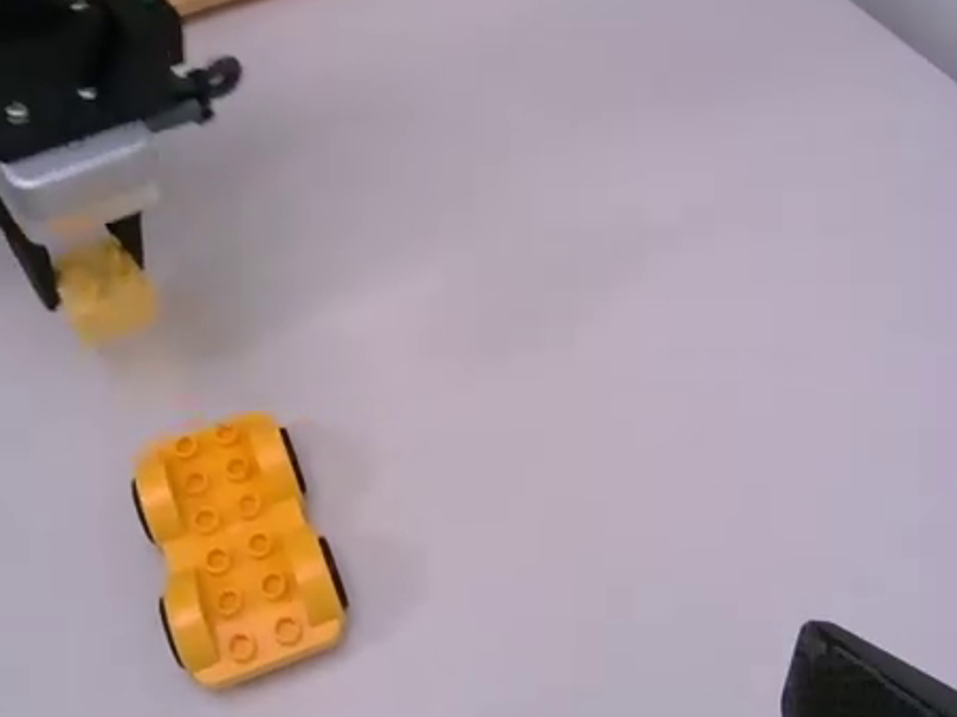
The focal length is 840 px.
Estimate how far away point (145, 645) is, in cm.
29.8
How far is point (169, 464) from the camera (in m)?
0.31
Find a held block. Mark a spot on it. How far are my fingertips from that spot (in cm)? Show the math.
Where the fingertips would meet: at (383, 675), depth ≈ 9.5 cm
Held block: at (107, 292), depth ≈ 31.7 cm
Ahead = object depth - fingertip depth = 31.7 - 9.5 = 22.2 cm
Right of the fingertips ≈ -10.3 cm
Down from the fingertips ≈ -6.4 cm
Straight-line distance = √(ahead² + right² + down²) = √(22.2² + (-10.3)² + (-6.4)²) = 25.3 cm
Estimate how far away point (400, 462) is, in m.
0.33
